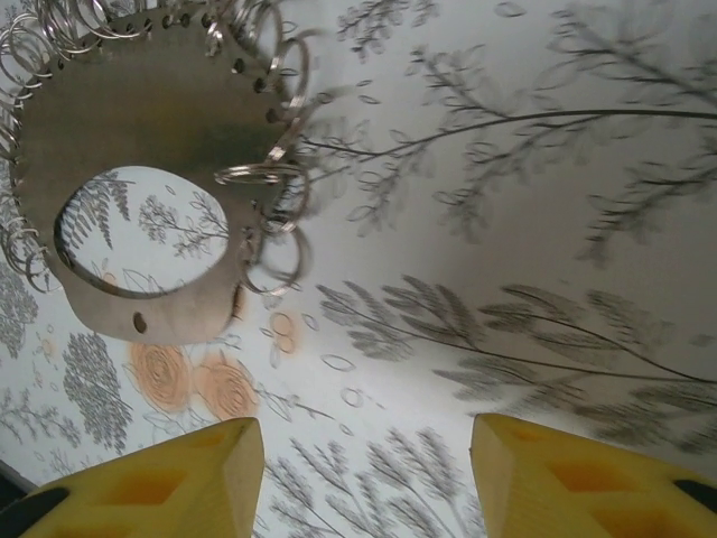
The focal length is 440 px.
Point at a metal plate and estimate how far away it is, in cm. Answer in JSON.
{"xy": [142, 101], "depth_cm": 15.5}
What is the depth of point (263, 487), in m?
0.16
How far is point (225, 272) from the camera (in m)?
0.15
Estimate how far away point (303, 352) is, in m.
0.14
